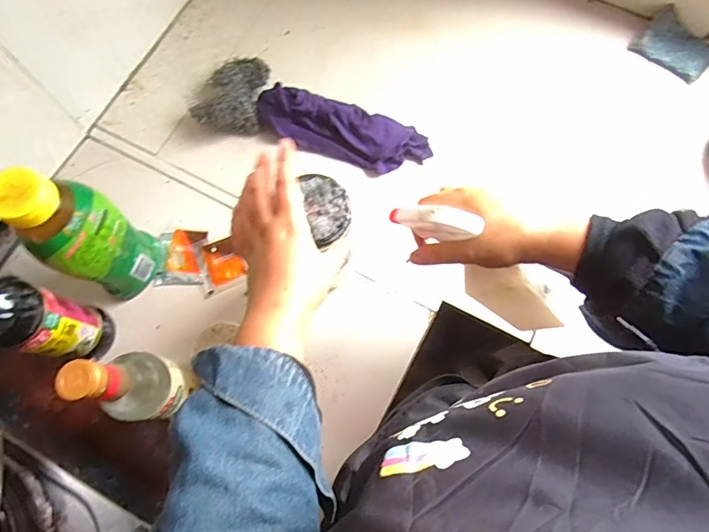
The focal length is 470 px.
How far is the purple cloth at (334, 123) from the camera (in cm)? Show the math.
Edge pixels: (258, 96), (430, 157)
Real span ≈ 26.2 cm
Span in pixels = √((430 - 258)² + (157 - 96)²) = 182 px
Distance = focal length × real span / span in pixels = 470 × 26.2 / 182 = 67.7 cm
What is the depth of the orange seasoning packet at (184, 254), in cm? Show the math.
Edge pixels: (180, 229), (180, 285)
Real span ≈ 7.7 cm
Span in pixels = 285 - 229 = 56 px
Distance = focal length × real span / span in pixels = 470 × 7.7 / 56 = 64.6 cm
